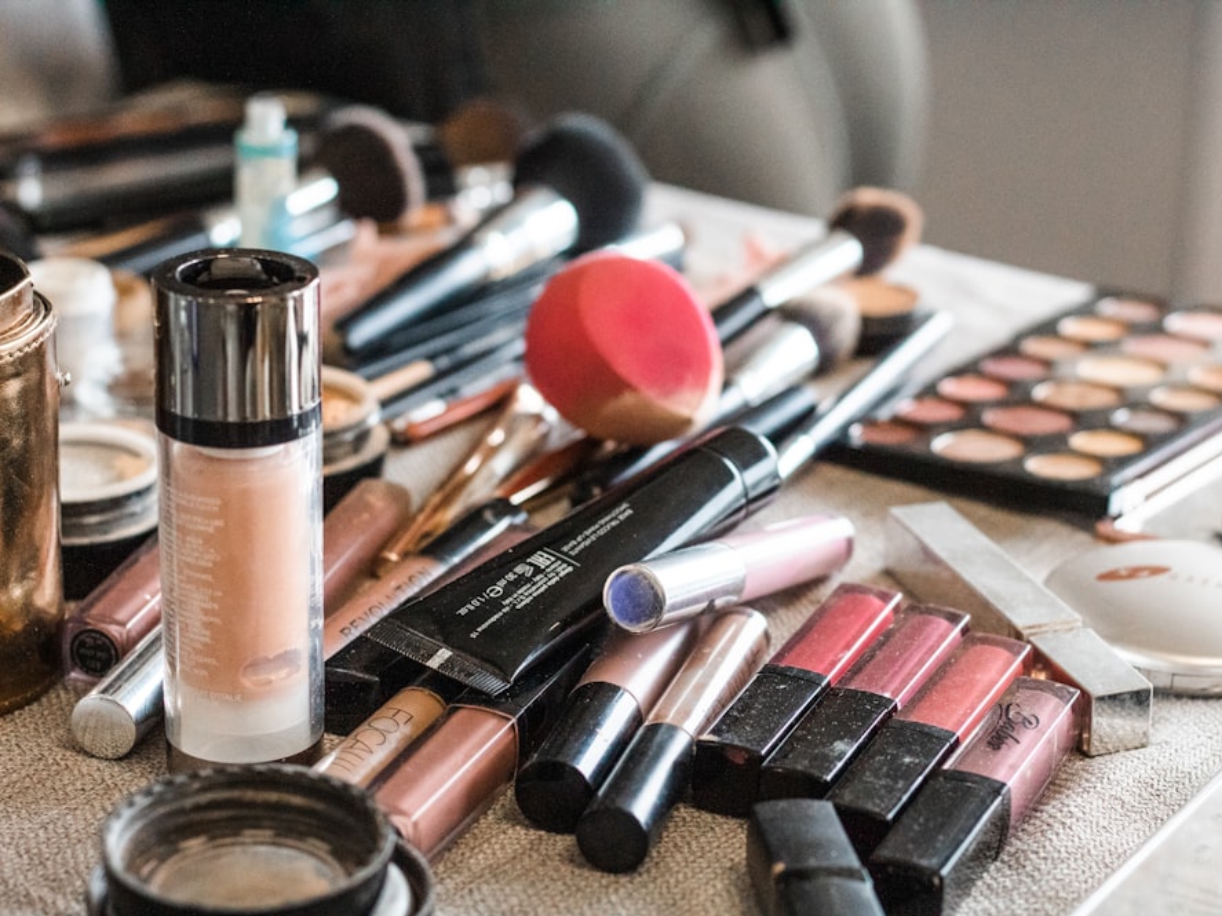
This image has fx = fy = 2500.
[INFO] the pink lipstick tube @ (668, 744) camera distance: 59 centimeters
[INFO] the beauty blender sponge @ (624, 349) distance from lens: 70 centimeters
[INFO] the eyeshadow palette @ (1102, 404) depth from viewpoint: 80 centimeters
